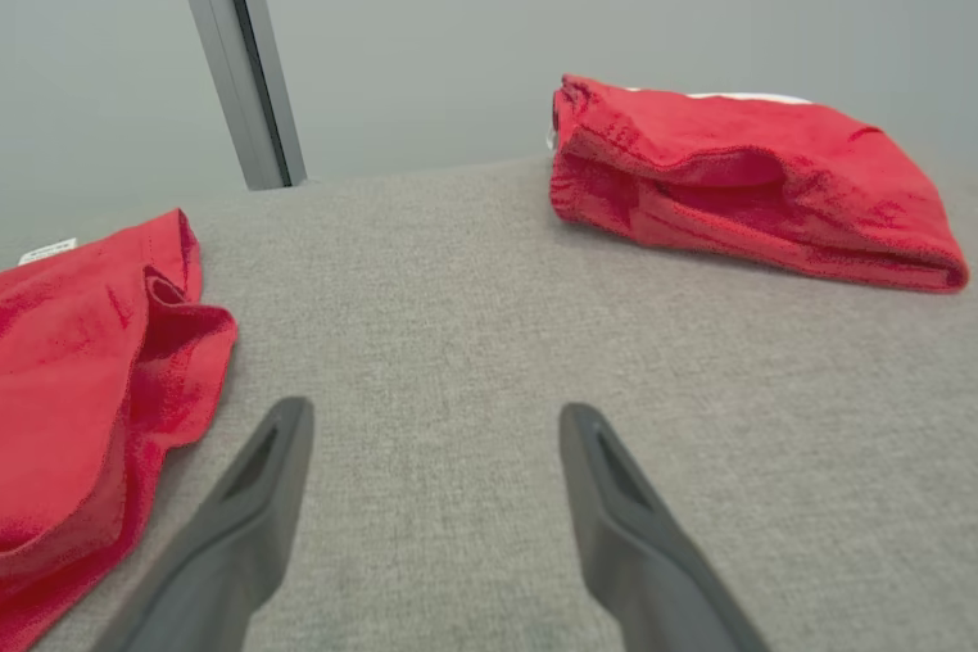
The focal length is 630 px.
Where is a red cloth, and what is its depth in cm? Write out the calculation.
Position in the image: (773, 182)
Opposite edges: (556, 153), (942, 208)
Size in the image = sqrt((942 - 556)^2 + (208 - 153)^2) = 390 px
Actual size: about 14.0 cm
Distance from the camera = focal length * actual size / size in the image = 630 * 14.0 / 390 = 22.6 cm
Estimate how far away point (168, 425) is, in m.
0.185
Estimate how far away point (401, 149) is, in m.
0.630
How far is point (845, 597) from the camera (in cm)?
13.9
